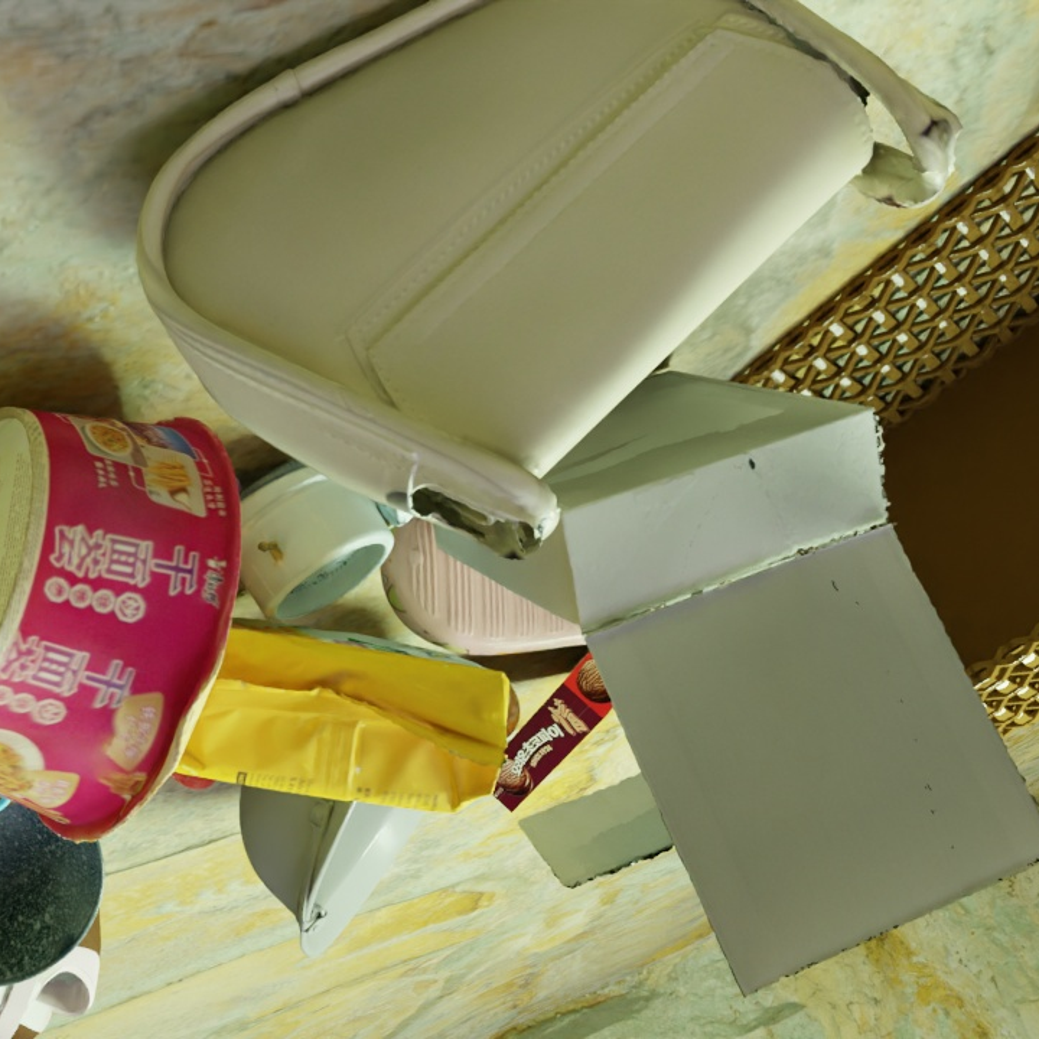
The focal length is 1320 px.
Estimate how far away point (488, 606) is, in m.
0.74
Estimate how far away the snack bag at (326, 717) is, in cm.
63.6
